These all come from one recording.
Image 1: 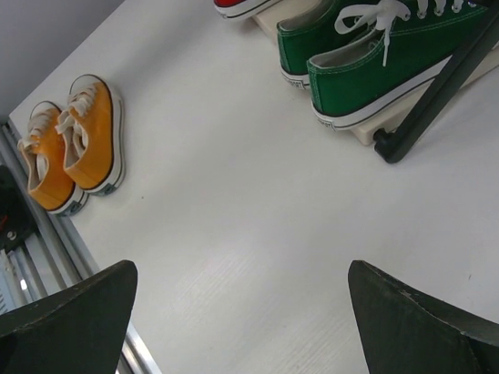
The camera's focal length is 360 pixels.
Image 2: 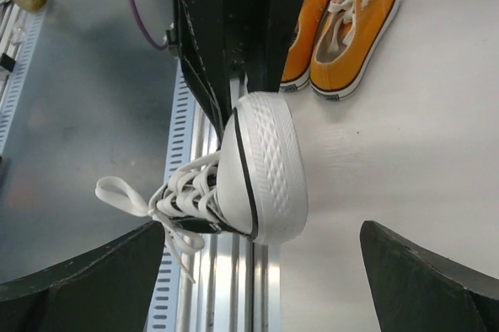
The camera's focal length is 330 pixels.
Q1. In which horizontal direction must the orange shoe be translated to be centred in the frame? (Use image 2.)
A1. Left.

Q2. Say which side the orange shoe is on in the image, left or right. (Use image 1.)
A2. Left.

